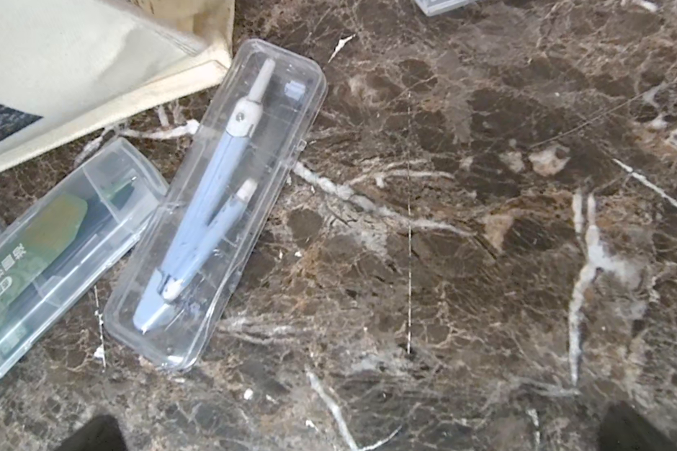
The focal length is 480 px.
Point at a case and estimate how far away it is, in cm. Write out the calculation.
Pixel: (181, 276)
Edge pixels: (173, 181), (262, 227)
Apparent span = √((262 - 173)² + (227 - 181)²) = 100 px
True span ≈ 4.8 cm
Distance from the camera = focal length · true span / apparent span = 480 · 4.8 / 100 = 23.0 cm
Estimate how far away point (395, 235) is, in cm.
21.3
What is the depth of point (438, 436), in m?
0.19
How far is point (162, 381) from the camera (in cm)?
21.4
